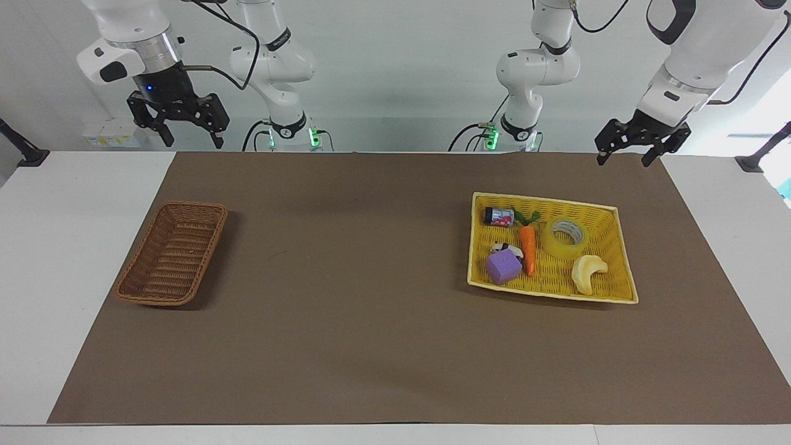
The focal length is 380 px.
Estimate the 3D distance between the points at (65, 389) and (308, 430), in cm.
53.1
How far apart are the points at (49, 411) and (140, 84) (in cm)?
72.1
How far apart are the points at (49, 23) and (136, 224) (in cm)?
110.1
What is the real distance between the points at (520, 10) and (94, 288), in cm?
168.9
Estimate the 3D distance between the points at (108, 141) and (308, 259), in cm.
158.4
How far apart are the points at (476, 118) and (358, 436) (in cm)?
158.4
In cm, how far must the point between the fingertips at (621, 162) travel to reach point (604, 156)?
5.8
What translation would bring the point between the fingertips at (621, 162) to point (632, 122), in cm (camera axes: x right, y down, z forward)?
-3.5, -5.8, -9.1
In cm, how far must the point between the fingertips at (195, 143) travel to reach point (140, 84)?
14.9
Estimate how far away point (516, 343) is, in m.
0.88
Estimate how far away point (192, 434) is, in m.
0.77
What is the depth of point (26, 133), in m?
1.91
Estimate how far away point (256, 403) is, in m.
0.80
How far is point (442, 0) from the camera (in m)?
1.47
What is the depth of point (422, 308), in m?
0.93
